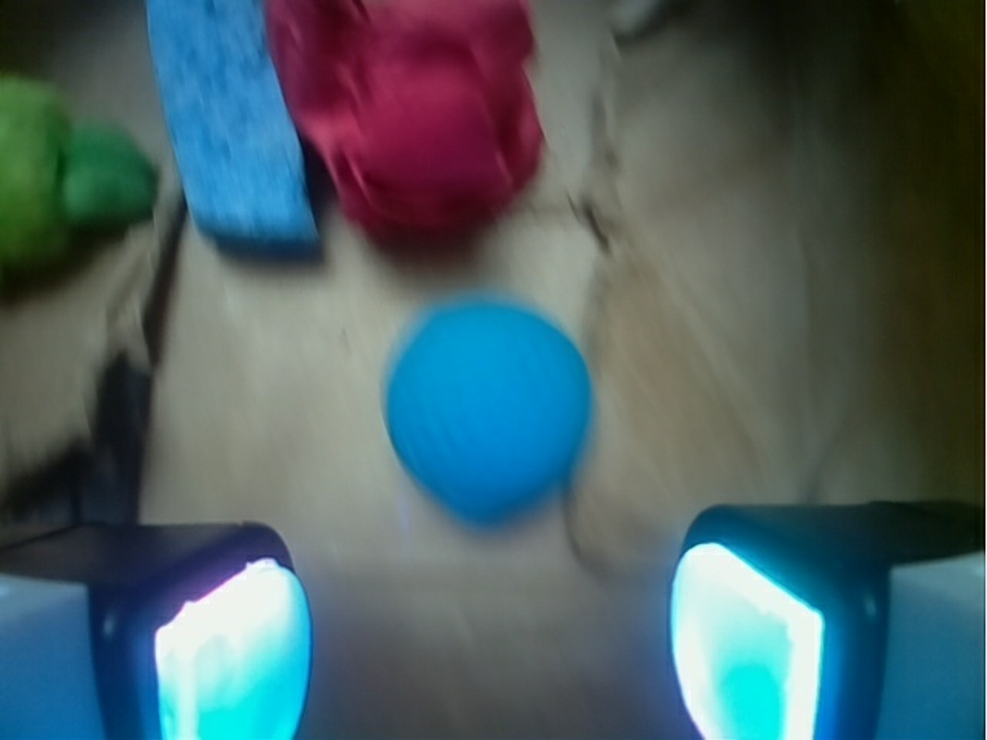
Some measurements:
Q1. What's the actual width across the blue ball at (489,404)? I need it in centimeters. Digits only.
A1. 3.7

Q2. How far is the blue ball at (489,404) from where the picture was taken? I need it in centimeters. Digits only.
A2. 8.4

